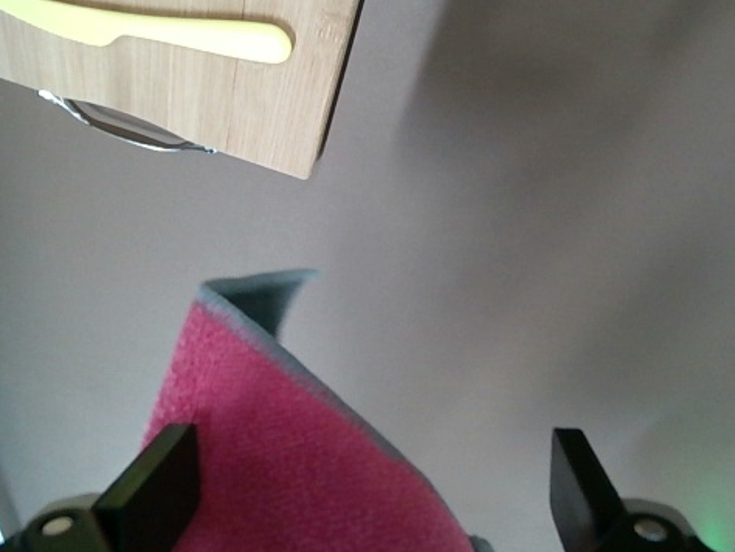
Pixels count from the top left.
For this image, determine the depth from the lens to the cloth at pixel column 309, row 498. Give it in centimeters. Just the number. 14.2
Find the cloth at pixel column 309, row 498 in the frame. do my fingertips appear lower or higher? higher
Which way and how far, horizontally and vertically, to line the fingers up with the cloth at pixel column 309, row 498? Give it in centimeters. left: 1.6; down: 0.3
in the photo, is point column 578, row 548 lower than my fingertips yes
